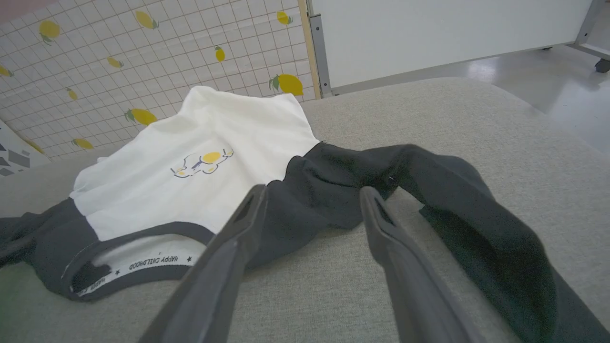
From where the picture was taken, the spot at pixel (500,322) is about 13.9 centimeters away.
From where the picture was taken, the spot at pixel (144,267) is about 20.7 centimeters away.
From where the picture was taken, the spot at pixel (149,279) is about 19.9 centimeters away.
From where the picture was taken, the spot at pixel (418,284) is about 6.3 centimeters away.
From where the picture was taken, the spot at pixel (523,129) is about 26.8 centimeters away.
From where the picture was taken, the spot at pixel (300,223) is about 19.4 centimeters away.
